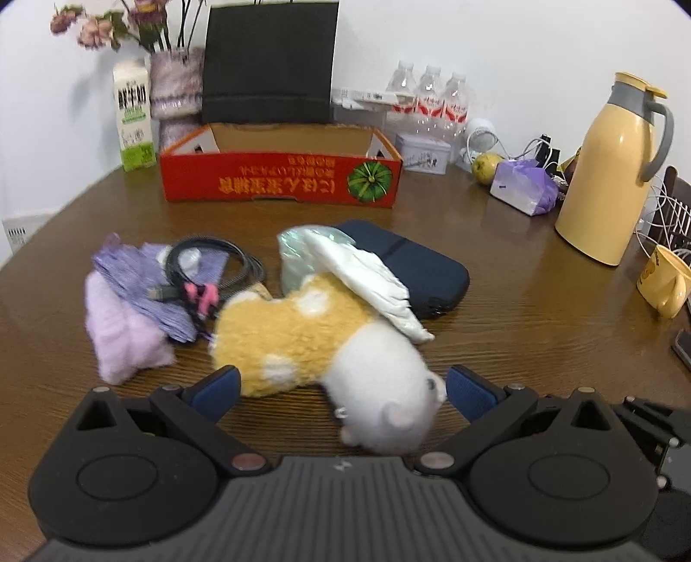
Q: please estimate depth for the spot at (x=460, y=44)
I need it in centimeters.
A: About 54.0 centimeters
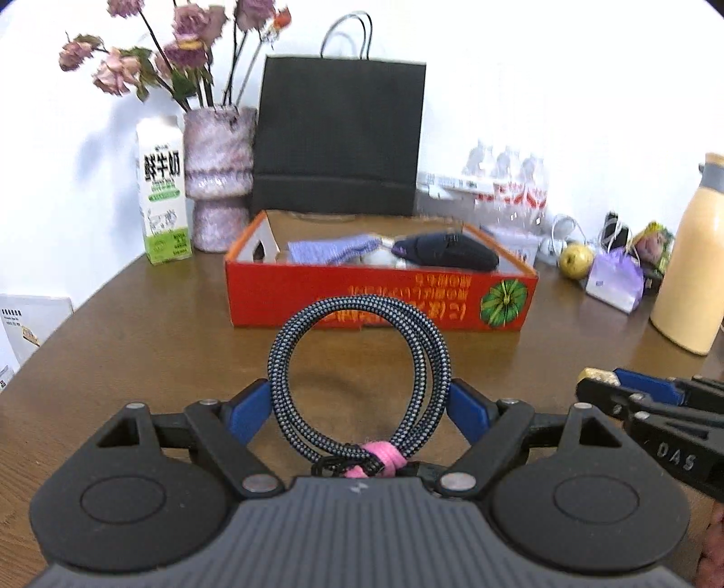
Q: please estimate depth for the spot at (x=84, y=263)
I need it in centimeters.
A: About 60.1 centimeters
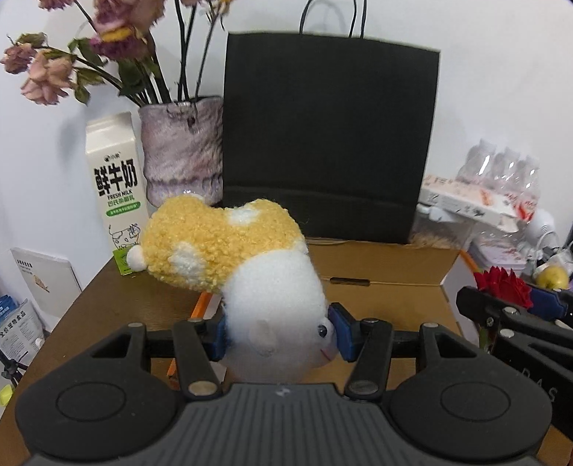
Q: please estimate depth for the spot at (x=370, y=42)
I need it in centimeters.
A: About 24.1 centimeters
